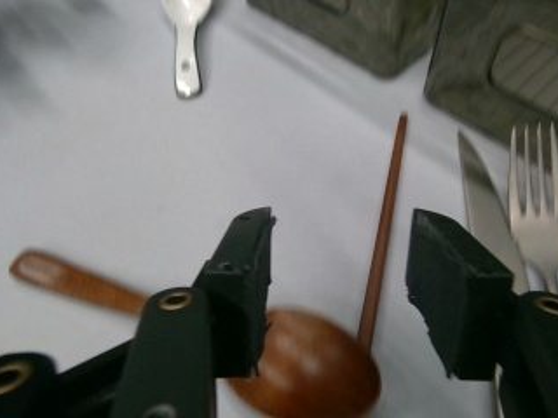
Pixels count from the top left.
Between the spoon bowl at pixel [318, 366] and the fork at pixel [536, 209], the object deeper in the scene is the fork.
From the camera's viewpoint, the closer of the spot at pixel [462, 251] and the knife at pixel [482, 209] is the spot at pixel [462, 251].
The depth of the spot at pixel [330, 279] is 17.1 centimetres.
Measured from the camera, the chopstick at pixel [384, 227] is 17.9 centimetres away.
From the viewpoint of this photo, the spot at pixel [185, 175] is 21.8 centimetres away.
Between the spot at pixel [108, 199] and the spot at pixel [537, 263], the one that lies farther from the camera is the spot at pixel [108, 199].
